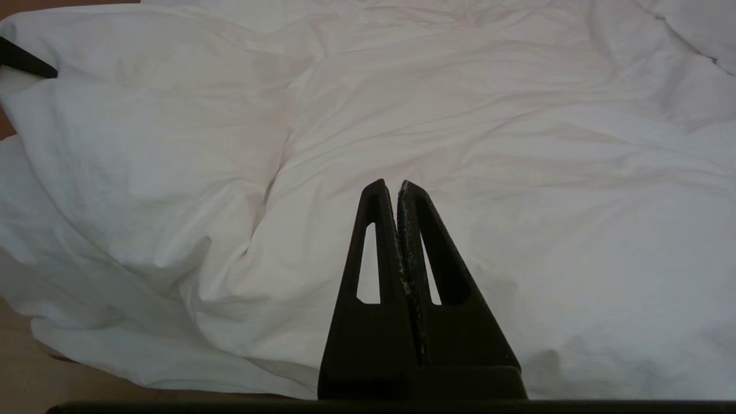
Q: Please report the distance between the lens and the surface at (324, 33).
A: 710 millimeters.
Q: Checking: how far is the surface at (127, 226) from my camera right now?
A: 361 millimeters.
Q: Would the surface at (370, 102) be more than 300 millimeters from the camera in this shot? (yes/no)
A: Yes.
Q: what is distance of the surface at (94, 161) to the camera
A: 364 millimeters.
